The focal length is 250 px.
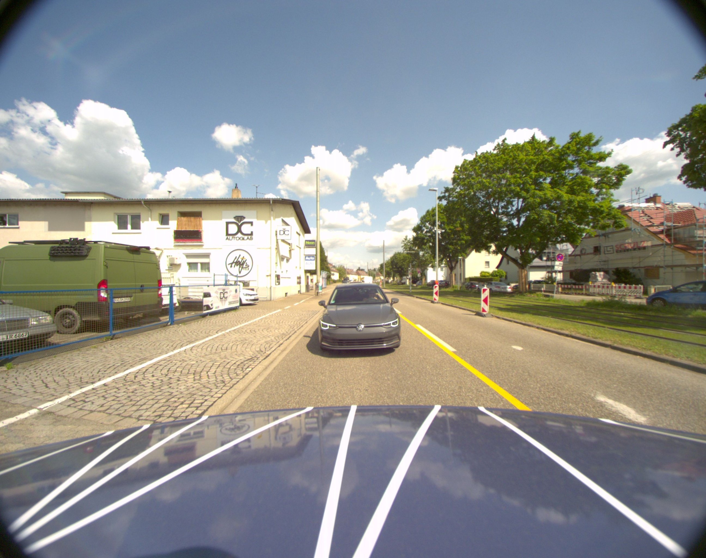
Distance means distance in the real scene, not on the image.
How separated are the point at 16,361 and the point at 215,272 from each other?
44.3ft

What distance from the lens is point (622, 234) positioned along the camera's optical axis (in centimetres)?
2703

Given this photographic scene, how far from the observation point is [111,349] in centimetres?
584

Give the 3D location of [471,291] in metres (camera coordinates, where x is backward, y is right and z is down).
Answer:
(-29.15, 13.76, 1.20)

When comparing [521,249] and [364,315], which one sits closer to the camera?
[364,315]

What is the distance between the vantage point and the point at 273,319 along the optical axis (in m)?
10.4

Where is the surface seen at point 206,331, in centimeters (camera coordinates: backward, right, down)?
(-793, -473, 159)

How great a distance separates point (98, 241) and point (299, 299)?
584 inches

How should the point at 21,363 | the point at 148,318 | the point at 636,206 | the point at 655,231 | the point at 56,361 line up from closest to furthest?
the point at 21,363 < the point at 56,361 < the point at 148,318 < the point at 655,231 < the point at 636,206

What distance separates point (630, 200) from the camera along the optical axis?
82.7ft

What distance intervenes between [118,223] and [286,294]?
43.2ft

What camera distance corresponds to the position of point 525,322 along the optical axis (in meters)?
9.05

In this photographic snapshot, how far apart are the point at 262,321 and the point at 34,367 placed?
5.64 metres

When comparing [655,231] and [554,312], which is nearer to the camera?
[554,312]

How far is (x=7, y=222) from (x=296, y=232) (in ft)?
83.2

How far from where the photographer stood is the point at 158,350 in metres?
5.76

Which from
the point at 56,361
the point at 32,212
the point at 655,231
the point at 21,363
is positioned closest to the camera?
the point at 21,363

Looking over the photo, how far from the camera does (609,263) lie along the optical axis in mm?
28442

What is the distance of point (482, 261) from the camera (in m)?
59.7

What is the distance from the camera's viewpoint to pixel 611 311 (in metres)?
12.4

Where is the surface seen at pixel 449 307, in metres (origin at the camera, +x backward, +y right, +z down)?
(-14.64, 5.63, 1.53)

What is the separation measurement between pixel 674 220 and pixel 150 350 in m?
42.1

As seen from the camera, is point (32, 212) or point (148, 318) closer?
point (148, 318)
